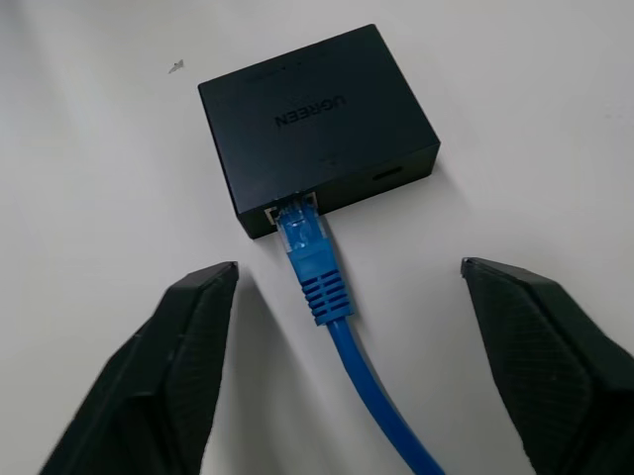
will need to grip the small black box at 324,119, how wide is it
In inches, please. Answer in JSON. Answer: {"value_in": 2}
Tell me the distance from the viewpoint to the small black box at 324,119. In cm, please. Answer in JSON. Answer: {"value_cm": 10}
